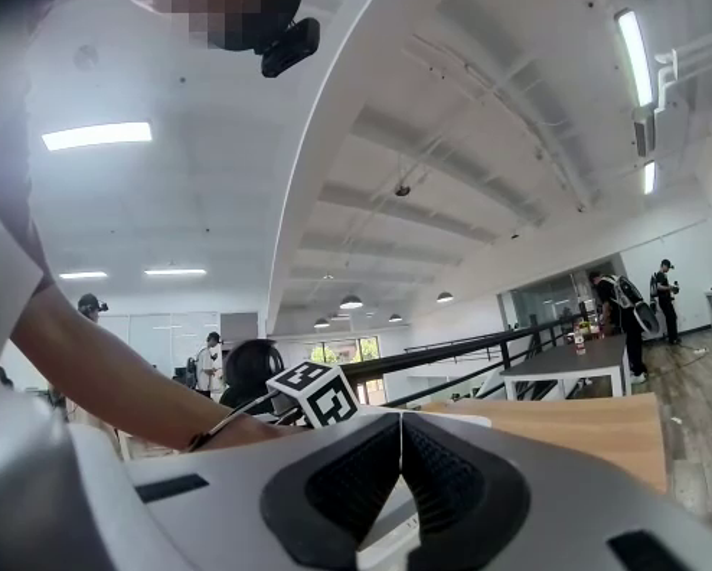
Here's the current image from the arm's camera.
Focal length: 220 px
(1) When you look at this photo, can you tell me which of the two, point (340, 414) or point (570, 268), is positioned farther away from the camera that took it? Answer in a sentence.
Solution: Of the pair point (340, 414) and point (570, 268), the one farther out is point (570, 268).
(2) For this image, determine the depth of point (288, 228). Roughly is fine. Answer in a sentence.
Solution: From where the picture was taken, point (288, 228) is about 1.9 m away.
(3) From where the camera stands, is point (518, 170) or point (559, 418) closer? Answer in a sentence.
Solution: Checking point (518, 170) against point (559, 418), the one with less depth is point (559, 418).
